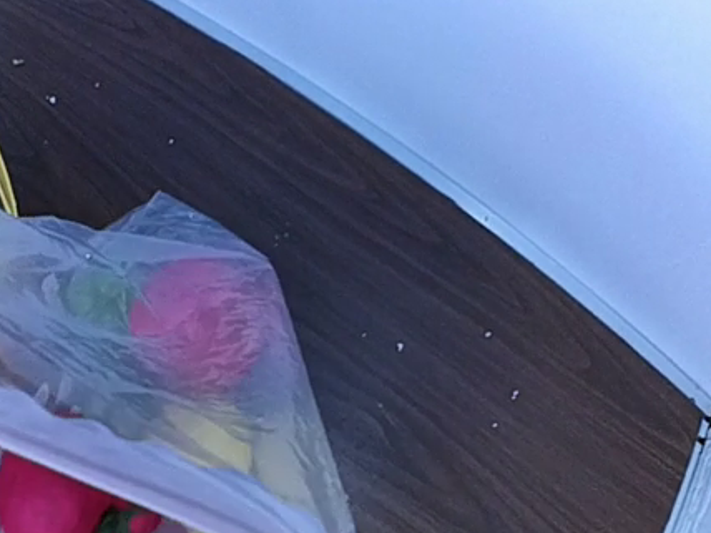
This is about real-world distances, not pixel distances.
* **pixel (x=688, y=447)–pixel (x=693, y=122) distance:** 33.6 cm
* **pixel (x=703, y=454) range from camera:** 50.5 cm
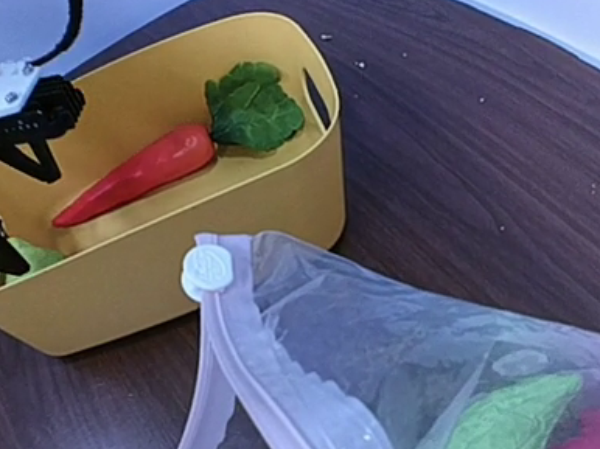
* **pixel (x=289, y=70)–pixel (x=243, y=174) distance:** 10.0 cm
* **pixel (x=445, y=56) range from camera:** 52.3 cm
